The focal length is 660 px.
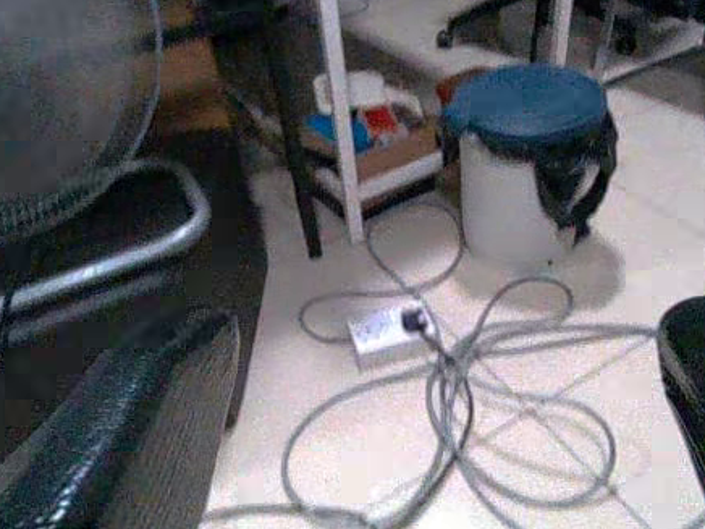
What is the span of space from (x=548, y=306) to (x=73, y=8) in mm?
816

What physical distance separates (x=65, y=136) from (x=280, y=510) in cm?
54.0

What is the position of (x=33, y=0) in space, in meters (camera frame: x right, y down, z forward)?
(-0.317, -0.262, 0.680)

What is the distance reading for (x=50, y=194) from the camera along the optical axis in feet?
2.600

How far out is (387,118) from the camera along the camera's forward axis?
129.9 cm

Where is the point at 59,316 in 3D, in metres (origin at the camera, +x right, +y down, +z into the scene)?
(-0.332, 0.059, 0.773)

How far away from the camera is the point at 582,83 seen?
1046 millimetres

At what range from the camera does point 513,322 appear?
109.4 centimetres

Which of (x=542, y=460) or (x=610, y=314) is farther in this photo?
(x=610, y=314)

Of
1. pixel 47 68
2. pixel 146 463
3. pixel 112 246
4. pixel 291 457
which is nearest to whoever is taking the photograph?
pixel 146 463

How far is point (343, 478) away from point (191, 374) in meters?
0.881

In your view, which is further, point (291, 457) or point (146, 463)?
point (291, 457)

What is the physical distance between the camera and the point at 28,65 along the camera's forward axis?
2.311 feet

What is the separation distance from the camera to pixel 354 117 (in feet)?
4.246

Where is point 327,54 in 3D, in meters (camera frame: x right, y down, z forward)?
(-0.039, -0.331, 1.049)

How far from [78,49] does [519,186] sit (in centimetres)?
65.8

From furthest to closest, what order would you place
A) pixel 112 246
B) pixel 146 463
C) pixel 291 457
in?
pixel 291 457 > pixel 112 246 > pixel 146 463

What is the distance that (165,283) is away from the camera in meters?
0.806

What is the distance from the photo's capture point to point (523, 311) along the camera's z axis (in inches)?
43.73

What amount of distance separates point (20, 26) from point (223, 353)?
2.332 ft

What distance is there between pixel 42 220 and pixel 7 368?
17.4cm

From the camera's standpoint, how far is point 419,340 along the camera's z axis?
1056 mm

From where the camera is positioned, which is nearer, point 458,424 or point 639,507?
point 639,507
